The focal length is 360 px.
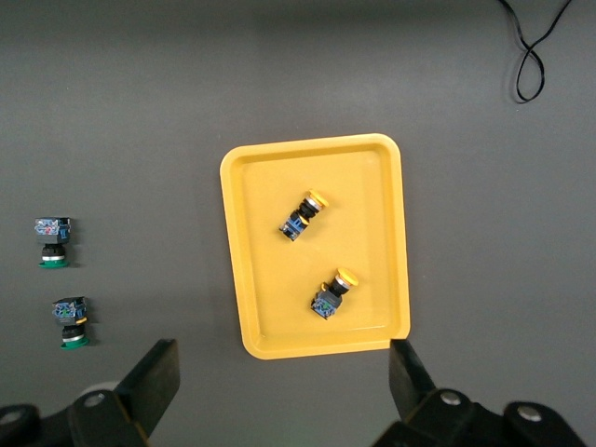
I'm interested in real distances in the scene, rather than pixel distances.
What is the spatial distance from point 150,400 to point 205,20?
553mm

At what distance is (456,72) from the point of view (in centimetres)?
53.6

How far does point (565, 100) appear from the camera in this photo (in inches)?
21.26

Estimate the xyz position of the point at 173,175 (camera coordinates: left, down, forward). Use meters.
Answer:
(0.199, -0.077, 0.562)

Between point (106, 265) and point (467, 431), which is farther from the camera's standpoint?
point (106, 265)

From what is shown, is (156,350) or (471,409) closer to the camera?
(471,409)

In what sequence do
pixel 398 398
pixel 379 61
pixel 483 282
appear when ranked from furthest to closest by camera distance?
1. pixel 483 282
2. pixel 379 61
3. pixel 398 398

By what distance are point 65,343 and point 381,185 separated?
55.9cm

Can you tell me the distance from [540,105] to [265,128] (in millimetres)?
419

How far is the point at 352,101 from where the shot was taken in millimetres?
544

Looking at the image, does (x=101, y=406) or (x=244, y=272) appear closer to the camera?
(x=101, y=406)

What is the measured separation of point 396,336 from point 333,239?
18.2 cm

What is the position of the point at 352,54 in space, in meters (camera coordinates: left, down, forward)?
(-0.077, -0.254, 0.535)

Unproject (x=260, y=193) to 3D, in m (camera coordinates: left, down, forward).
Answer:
(0.063, -0.049, 0.561)

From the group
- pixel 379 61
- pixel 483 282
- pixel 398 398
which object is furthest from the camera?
pixel 483 282

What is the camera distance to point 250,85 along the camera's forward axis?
542mm

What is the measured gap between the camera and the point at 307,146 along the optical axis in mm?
523

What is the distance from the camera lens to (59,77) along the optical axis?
54.4 centimetres

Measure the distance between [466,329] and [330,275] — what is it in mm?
244

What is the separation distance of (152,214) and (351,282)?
0.33m

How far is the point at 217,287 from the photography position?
1.925 feet

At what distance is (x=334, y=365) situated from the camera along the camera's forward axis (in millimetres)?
603

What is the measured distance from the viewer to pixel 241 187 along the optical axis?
0.56 m
